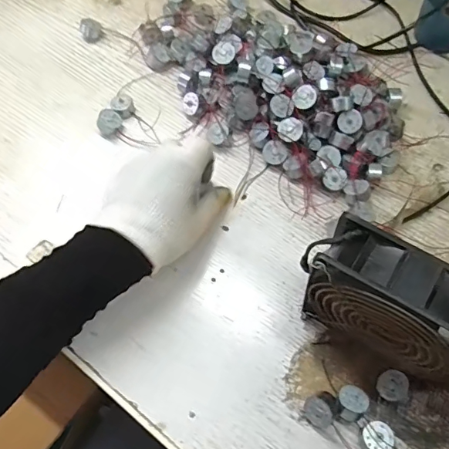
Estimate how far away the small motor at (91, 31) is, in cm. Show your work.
Endpoints: (91, 18), (91, 44)
True span ≈ 3.1 cm
Span in pixels = 44 - 18 = 26 px
Focal length ≈ 450 px
Distance = focal length * true span / span in pixels = 450 * 3.1 / 26 = 53.7 cm
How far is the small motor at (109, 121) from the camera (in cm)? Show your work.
Endpoints: (109, 108), (109, 138)
True span ≈ 3.2 cm
Span in pixels = 138 - 108 = 30 px
Distance = focal length * true span / span in pixels = 450 * 3.2 / 30 = 48.0 cm
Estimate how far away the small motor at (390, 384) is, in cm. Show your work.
Endpoints: (392, 368), (392, 403)
True span ≈ 2.7 cm
Span in pixels = 403 - 368 = 35 px
Distance = focal length * true span / span in pixels = 450 * 2.7 / 35 = 34.7 cm
